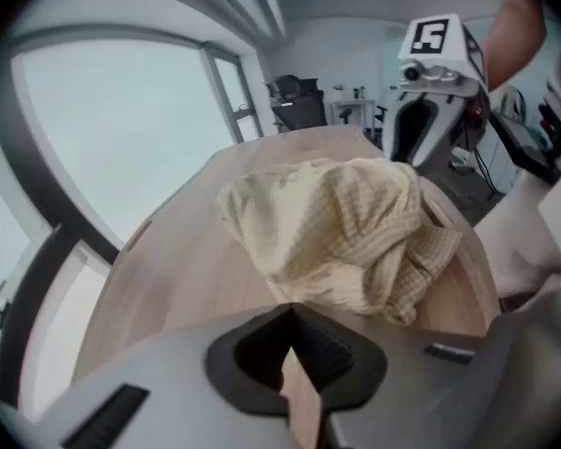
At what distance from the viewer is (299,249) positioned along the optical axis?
0.118 m

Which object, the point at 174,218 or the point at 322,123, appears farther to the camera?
the point at 322,123

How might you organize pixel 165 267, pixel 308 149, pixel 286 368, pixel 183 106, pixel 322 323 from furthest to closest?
pixel 183 106 → pixel 308 149 → pixel 165 267 → pixel 286 368 → pixel 322 323

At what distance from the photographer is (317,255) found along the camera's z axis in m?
0.118

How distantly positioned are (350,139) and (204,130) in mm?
1245

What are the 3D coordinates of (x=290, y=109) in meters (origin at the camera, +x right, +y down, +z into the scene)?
(0.072, -0.951, 1.076)

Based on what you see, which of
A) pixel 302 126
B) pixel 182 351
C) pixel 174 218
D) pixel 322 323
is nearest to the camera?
pixel 322 323

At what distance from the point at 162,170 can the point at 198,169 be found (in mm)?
393

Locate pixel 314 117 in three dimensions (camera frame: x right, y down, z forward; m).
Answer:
(0.258, -0.849, 1.035)

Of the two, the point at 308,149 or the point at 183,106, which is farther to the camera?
the point at 183,106

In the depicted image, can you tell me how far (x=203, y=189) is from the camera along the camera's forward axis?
42.8 centimetres

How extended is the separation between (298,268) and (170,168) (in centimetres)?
109.2

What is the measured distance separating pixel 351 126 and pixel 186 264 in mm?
821

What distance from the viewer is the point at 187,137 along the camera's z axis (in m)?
0.957

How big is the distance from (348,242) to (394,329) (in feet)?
0.351

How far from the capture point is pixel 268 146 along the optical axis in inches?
23.10

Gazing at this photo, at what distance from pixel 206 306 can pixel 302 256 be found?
0.464 feet

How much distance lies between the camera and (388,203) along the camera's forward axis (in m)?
0.103

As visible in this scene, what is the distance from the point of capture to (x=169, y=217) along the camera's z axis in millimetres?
363

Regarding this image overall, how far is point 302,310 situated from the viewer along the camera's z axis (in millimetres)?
91

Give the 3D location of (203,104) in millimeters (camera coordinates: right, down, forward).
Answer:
(-707, -1092, 1092)

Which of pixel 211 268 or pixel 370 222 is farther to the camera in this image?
pixel 211 268

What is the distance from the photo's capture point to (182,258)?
235mm
